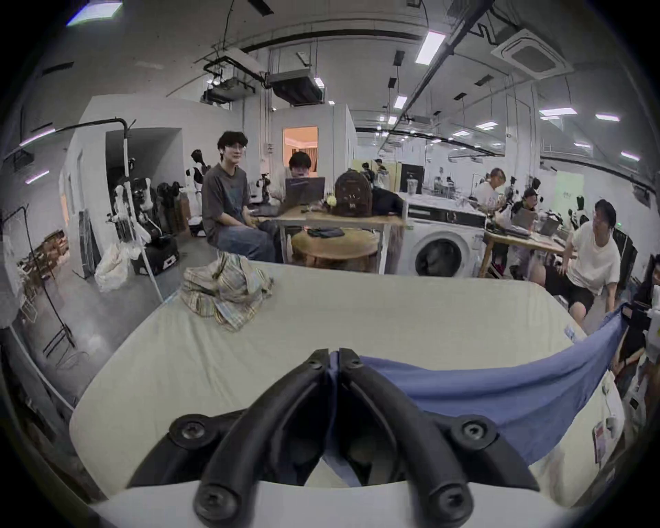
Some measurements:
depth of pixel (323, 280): 0.8 meters
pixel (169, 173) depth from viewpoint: 3.2 meters
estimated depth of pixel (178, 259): 2.3 meters
